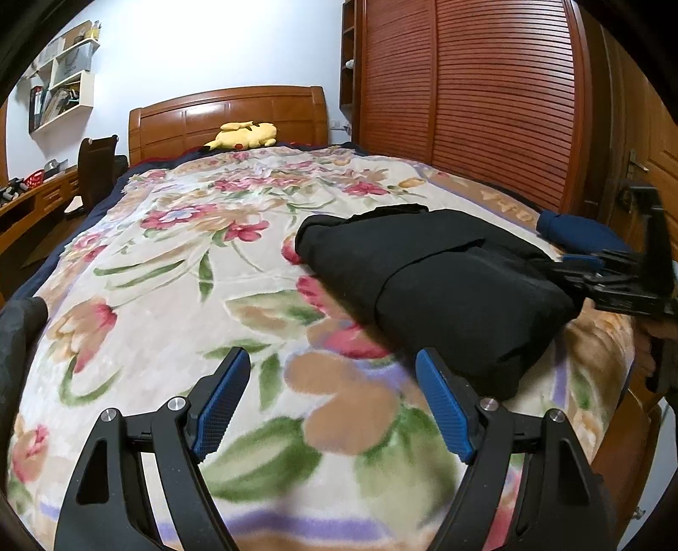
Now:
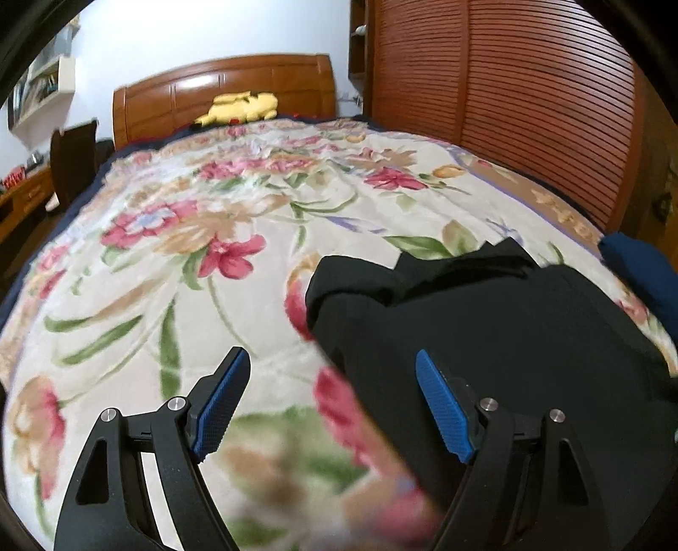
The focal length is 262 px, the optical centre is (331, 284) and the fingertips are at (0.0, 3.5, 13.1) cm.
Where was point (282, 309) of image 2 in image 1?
[279, 252]
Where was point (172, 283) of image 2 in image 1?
[205, 244]
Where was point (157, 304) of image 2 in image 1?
[195, 254]
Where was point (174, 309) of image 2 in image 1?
[208, 255]
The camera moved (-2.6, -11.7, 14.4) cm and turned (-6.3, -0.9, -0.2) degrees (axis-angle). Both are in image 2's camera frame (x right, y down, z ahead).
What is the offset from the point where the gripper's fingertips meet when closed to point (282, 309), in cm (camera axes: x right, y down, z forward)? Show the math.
Match in image 1: (279, 252)
Lens distortion: small
Corrected for the turn = (279, 252) rotated by (6.3, 0.9, 0.2) degrees = (282, 222)
Disparity in y = 222 - 309 = -87 px
Pixels from centre = 222 - 284 = -62 px
Depth = (focal length × move down - pixels from centre × move ahead) / disparity = (262 × (-11.7) - (-62) × 14.4) / (-87) = (-3065.4 - (-892.8)) / (-87) = -2172.6 / (-87) = 25.0 cm
Right of the camera = (x - centre x) × depth / focal length = (282 - 331) × 25.0 / 262 = -4.7 cm
Down from the camera = (y - centre y) × depth / focal length = (309 - 284) × 25.0 / 262 = 2.4 cm
From the fingertips = (right, down, depth) - fingertips = (-4.7, 2.4, 25.0) - (0.0, 3.5, 13.1) = (-4.7, -1.1, 11.9) cm
Between the fingers? no
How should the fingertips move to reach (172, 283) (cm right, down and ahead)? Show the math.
Match in image 1: (205, 244)
Lens distortion: too large to triangulate
Depth by eye ≈ 27.2 cm
Right of the camera ≈ -19.0 cm
Down from the camera ≈ -0.1 cm
From the fingertips = (right, down, depth) - fingertips = (-19.0, -0.1, 27.2) - (0.0, 3.5, 13.1) = (-19.0, -3.6, 14.1) cm
Between the fingers? no
